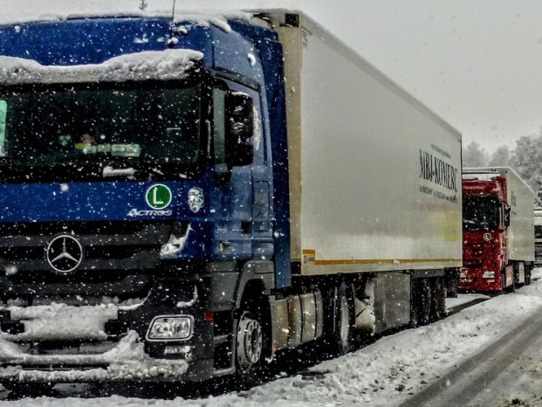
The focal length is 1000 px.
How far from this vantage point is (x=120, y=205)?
8.66m

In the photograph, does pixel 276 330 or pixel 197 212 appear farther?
pixel 276 330

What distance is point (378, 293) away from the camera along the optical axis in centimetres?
1509

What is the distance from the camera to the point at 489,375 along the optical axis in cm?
1135

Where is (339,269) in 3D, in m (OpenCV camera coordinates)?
(0.89, 0.85, 12.82)

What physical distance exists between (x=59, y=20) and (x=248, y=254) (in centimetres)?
289

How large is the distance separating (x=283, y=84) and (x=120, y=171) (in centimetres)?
284

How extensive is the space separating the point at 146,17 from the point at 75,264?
7.99 feet

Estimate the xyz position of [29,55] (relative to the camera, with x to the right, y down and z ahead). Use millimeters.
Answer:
(-2239, -1370, 9237)

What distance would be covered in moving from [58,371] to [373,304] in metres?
6.98

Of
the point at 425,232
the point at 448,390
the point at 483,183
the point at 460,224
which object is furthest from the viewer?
the point at 483,183

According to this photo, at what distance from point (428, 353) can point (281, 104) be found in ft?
15.6

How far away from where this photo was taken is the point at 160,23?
9.18 m

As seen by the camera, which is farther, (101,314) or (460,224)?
(460,224)

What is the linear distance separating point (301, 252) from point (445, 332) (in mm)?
6527

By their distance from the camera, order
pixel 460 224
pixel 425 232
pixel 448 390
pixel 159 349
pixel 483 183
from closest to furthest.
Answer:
pixel 159 349 → pixel 448 390 → pixel 425 232 → pixel 460 224 → pixel 483 183

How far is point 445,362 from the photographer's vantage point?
41.8 ft

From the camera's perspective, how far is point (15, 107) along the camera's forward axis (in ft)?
29.7

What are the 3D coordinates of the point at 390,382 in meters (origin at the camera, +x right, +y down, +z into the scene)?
(1.28, 1.92, 10.64)

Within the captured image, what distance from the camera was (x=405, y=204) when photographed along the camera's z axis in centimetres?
1649

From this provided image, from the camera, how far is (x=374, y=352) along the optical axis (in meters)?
13.5

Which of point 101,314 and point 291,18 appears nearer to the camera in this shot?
point 101,314

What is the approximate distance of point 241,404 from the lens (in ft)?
28.9
